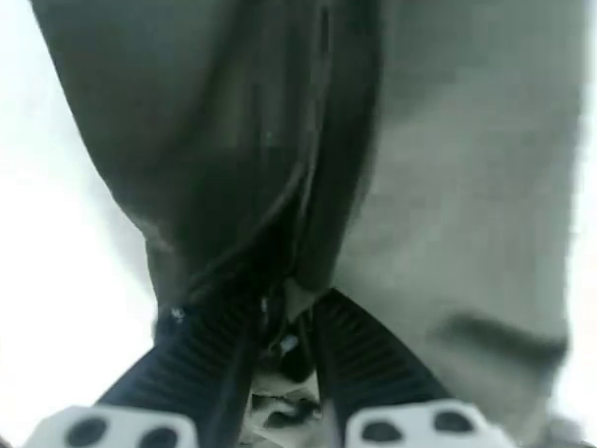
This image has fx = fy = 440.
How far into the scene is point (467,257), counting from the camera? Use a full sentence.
The z-distance from the camera to point (467,257) is 15.3 cm.
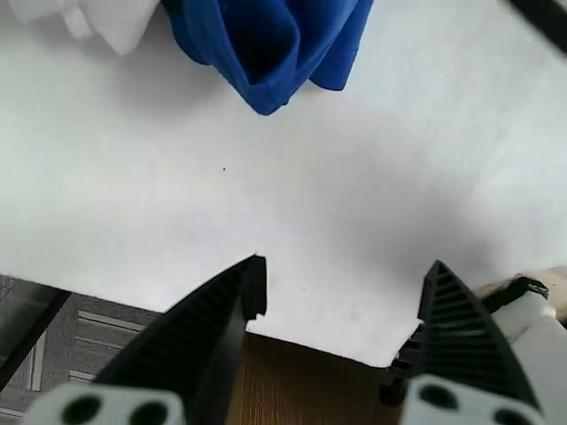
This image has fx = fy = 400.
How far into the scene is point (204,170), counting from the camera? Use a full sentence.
The z-distance from the camera to point (204,170) is 18.8 cm.
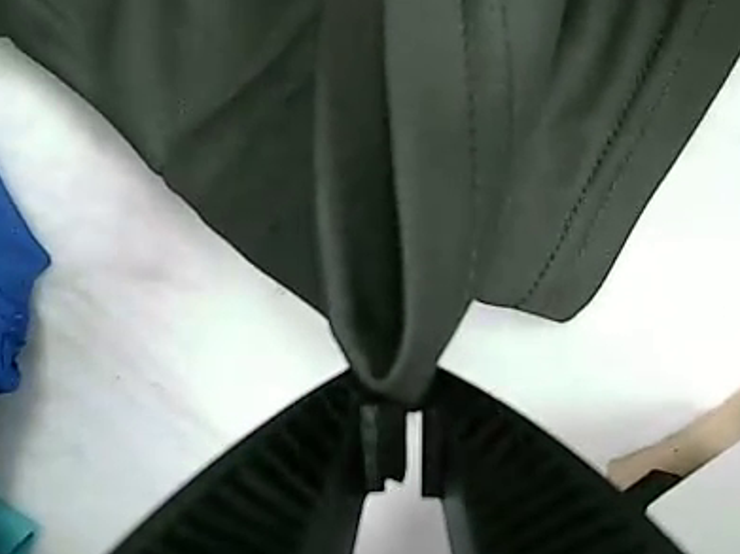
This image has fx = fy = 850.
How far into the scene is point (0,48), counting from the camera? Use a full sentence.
The z-distance from the camera to point (0,48) is 20.9 cm.
